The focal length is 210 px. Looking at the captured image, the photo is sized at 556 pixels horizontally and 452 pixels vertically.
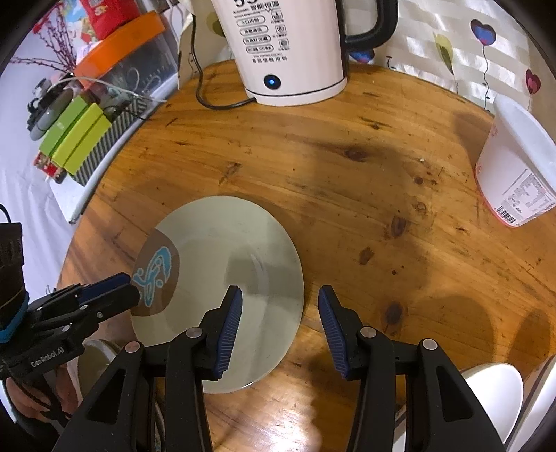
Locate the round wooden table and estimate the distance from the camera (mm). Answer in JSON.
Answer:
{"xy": [347, 181], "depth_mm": 170}

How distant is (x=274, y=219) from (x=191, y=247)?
2.90 inches

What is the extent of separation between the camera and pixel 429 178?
155 millimetres

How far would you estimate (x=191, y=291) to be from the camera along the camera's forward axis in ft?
0.507

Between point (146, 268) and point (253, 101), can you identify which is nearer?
point (146, 268)

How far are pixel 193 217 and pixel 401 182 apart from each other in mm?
182

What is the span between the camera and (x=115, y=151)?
332 mm

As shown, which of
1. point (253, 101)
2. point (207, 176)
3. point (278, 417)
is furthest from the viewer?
point (253, 101)

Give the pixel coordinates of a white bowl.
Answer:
(493, 393)

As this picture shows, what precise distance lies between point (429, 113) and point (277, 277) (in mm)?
267

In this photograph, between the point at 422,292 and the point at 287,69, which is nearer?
the point at 422,292

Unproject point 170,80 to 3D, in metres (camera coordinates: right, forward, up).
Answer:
(-0.274, 0.386, 0.396)

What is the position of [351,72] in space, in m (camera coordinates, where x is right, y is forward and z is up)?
(0.111, 0.239, 0.248)

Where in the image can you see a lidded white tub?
(517, 170)

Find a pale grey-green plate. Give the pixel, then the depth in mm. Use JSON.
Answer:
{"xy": [222, 278], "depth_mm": 153}

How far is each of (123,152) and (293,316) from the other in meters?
0.382

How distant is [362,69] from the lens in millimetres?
241

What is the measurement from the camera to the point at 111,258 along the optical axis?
0.658 feet

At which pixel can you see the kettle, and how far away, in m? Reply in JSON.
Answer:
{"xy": [288, 52], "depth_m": 0.157}

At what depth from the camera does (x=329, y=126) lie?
19.9 centimetres

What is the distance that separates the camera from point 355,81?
22.8 centimetres

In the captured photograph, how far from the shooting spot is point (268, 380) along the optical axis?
0.415ft
